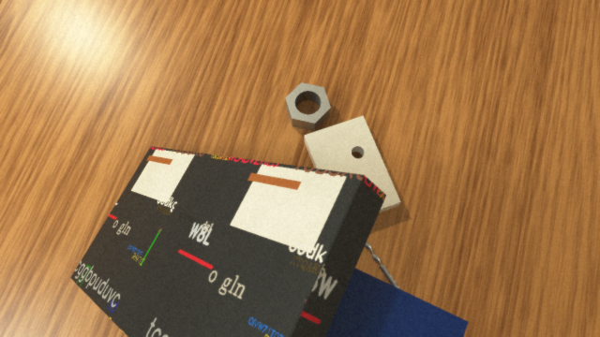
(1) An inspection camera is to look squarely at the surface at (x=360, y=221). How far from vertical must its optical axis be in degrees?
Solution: 47 deg
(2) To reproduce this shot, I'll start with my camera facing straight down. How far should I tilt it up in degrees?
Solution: 17 deg
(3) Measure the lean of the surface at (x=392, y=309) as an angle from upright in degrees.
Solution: 90 deg
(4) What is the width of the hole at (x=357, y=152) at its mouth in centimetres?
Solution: 1 cm
